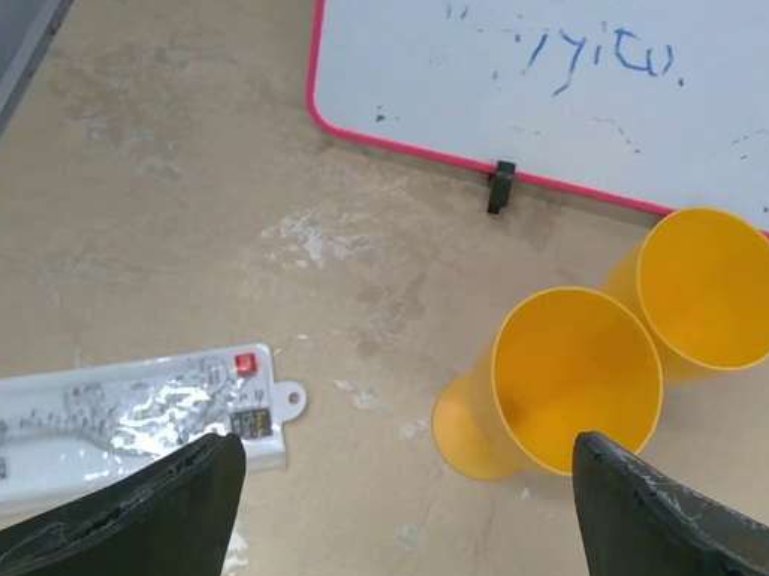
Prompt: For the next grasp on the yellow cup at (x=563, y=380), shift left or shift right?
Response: right

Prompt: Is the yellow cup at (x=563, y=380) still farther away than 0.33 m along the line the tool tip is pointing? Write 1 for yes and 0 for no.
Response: 0

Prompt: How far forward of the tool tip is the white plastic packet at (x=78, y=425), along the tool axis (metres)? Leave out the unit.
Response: 0.143

